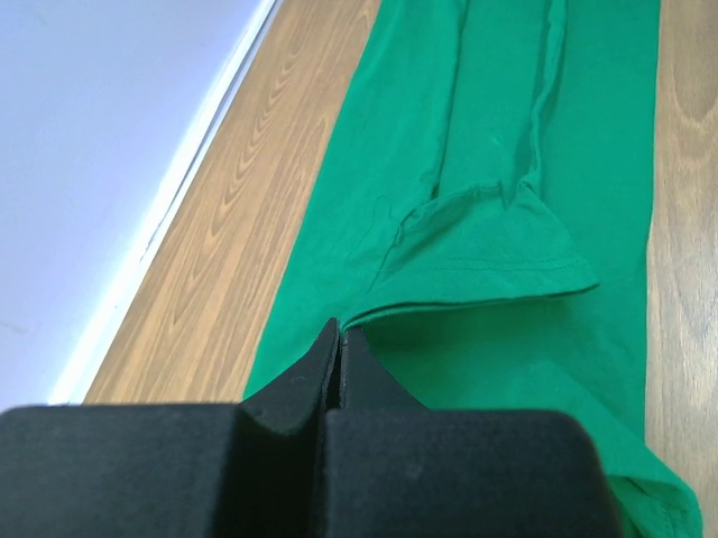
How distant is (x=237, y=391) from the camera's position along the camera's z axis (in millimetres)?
339

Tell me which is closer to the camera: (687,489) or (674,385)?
(687,489)

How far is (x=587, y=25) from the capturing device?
362 mm

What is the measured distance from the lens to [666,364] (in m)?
0.25

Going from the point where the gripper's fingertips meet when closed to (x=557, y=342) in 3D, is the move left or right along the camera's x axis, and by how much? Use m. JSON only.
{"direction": "right", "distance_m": 0.125}

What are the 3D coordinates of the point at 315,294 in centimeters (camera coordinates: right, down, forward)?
(-3.6, 1.5, 34.0)

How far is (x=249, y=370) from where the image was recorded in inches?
13.55

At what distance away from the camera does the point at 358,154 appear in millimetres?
390

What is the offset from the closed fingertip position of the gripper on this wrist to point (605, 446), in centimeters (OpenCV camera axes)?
(13.6, 7.6, 8.3)

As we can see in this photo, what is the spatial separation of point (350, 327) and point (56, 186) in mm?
392

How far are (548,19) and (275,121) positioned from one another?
276 millimetres

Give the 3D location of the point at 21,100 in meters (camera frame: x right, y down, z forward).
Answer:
(-0.286, -0.147, 0.365)

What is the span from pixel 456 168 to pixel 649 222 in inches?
5.49

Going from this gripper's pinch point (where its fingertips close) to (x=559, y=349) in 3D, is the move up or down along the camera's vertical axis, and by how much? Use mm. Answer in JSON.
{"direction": "down", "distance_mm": 29}

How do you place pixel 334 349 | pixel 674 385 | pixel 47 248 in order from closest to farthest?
pixel 334 349
pixel 674 385
pixel 47 248

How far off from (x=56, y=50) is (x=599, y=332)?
1.606ft

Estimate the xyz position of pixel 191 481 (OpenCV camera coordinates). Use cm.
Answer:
(-1.2, 1.5, 3.1)

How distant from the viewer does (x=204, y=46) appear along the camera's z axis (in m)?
0.52

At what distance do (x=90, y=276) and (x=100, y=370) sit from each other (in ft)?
0.32

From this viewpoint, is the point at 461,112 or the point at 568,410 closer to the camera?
the point at 568,410

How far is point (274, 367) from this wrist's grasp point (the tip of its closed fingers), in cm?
19.2

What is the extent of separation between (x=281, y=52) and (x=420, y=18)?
17.4 cm

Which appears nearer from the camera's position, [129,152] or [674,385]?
[674,385]

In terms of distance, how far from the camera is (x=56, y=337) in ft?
1.35

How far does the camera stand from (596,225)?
11.49 inches

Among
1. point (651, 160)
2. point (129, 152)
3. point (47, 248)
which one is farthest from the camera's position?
point (129, 152)

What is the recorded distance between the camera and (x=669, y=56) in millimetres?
329
